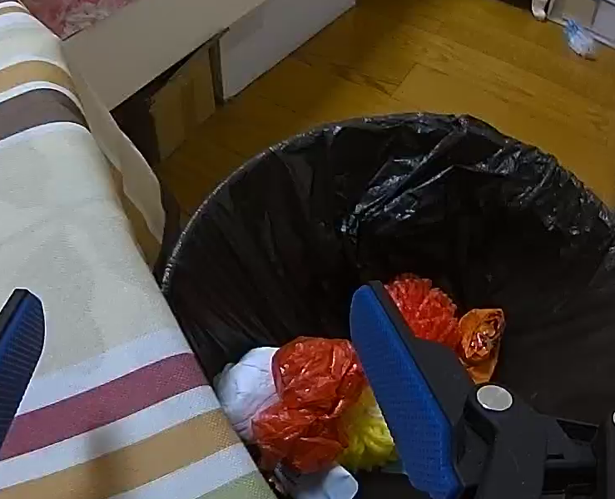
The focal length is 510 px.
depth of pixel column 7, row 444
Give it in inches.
Depth: 4.7 in.
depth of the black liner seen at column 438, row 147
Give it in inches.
Depth: 11.7 in.
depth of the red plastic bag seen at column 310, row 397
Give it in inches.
Depth: 9.9 in.
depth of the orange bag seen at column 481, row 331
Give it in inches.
Depth: 11.7 in.
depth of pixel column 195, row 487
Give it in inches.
Depth: 4.8 in.
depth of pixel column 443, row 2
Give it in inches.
Depth: 60.1 in.
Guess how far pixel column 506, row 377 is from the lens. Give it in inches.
About 12.2 in.
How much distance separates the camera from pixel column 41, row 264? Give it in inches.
It's roughly 6.1 in from the lens.
